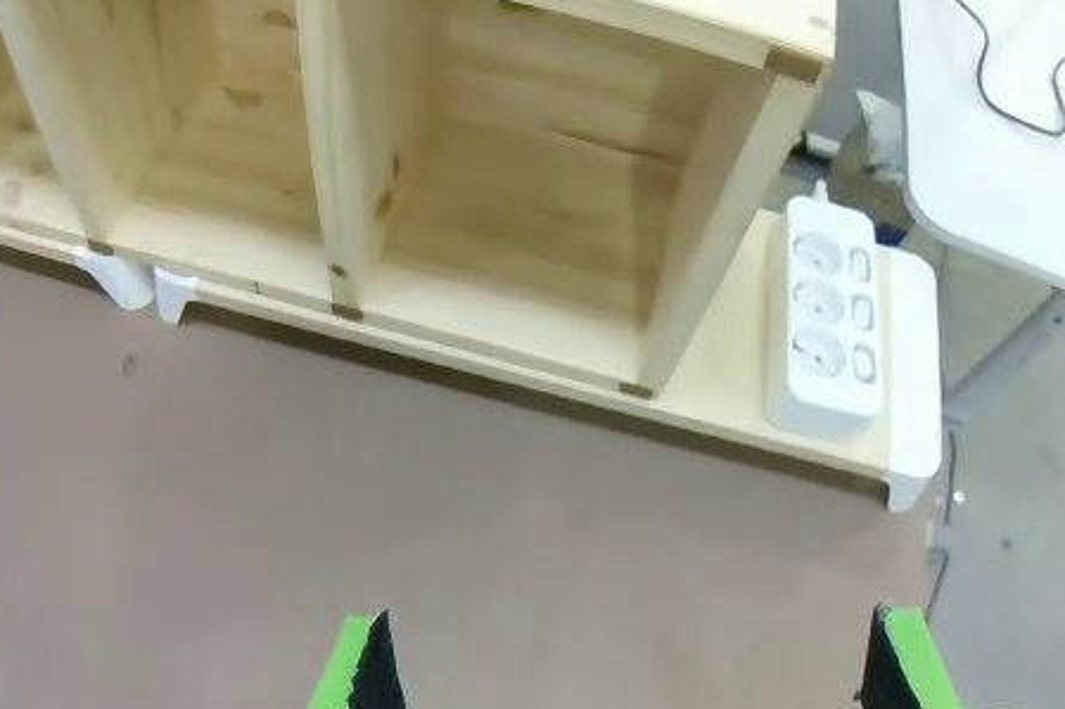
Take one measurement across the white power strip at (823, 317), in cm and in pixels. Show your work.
Physical size ≈ 7.8 cm
Opposite edges: (769, 317), (881, 317)
Apparent size = 881 - 769 = 112 px
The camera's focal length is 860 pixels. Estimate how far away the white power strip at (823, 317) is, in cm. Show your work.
Depth = focal length * physical size / apparent size = 860 * 7.8 / 112 = 59.9 cm
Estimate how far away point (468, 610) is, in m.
0.516
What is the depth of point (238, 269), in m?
0.517
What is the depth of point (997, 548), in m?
1.652
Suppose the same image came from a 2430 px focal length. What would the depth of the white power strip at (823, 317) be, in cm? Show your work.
Depth = focal length * physical size / apparent size = 2430 * 7.8 / 112 = 169.2 cm
